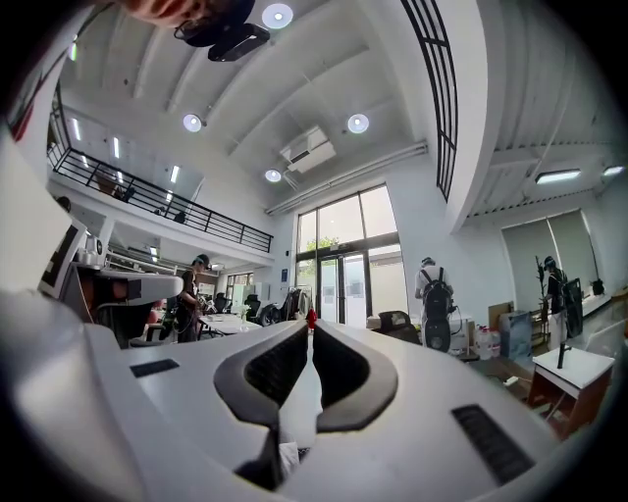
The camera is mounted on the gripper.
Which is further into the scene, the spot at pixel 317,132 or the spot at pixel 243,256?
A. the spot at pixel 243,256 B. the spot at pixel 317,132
A
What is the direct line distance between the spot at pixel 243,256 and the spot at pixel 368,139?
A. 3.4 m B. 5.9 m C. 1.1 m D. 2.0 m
B
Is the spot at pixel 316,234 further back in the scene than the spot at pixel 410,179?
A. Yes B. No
A
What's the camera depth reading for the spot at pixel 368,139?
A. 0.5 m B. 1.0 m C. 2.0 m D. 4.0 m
D
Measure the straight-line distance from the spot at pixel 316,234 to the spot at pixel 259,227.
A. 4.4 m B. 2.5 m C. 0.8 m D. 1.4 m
B
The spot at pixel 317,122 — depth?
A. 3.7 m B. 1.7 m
A
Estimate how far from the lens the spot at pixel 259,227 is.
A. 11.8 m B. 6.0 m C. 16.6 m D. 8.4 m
B
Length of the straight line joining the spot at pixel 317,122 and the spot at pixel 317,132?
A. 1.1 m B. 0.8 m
B
